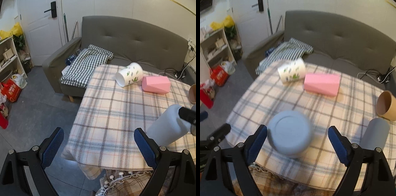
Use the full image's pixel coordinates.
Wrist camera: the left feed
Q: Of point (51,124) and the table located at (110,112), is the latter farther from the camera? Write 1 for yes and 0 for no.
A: 0
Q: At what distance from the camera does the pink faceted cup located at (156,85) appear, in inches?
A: 10.7 inches
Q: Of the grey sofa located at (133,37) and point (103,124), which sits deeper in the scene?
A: The grey sofa located at (133,37)
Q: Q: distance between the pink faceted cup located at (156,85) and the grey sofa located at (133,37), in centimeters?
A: 73.3 centimeters
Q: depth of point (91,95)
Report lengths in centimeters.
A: 29.3 centimeters
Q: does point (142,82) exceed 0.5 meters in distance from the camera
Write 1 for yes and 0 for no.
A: 0
